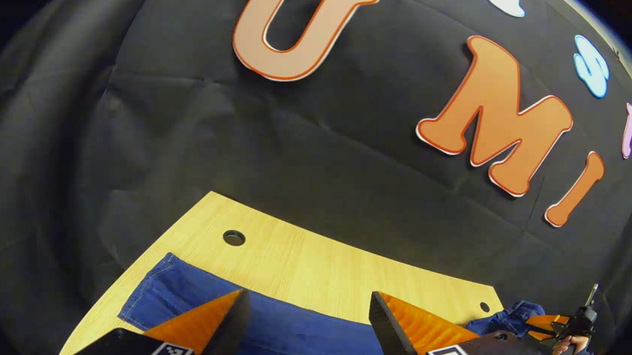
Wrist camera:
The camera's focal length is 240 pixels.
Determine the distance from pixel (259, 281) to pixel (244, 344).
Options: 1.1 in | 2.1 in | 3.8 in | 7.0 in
7.0 in
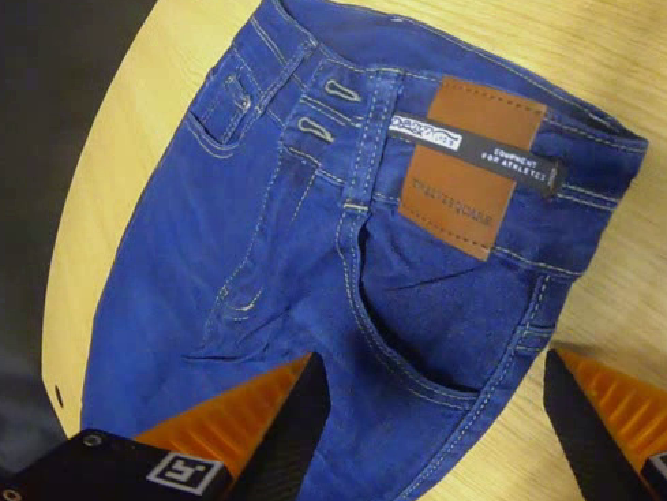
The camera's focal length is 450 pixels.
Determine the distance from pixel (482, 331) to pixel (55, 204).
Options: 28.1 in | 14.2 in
28.1 in
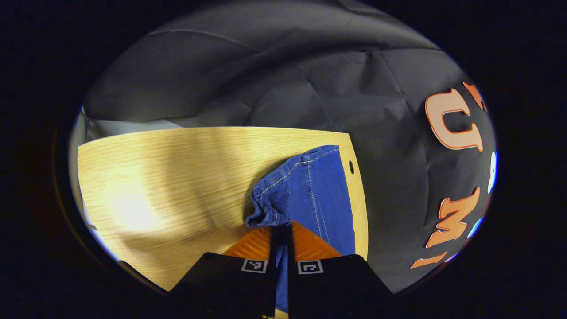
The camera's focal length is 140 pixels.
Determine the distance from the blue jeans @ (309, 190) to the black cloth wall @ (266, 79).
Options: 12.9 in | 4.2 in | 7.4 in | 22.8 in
22.8 in
